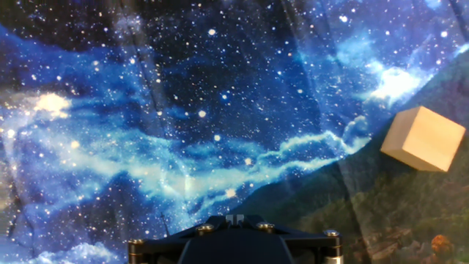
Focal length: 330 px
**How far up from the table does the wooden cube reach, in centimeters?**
5.9 cm

